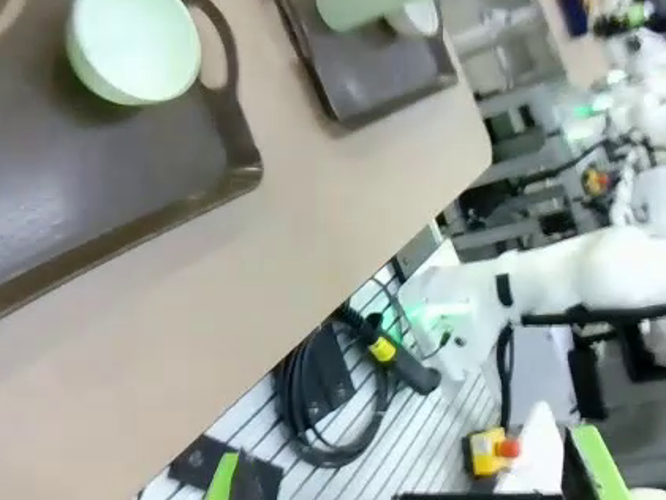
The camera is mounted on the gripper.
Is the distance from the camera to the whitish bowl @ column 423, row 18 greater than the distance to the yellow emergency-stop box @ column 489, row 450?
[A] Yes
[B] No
B
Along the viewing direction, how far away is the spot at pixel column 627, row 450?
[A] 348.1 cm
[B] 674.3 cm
A
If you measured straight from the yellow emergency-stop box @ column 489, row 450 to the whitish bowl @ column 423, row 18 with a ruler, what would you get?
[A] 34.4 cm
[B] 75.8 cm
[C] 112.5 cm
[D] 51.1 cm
B
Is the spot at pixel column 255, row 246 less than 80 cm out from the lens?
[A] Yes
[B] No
A
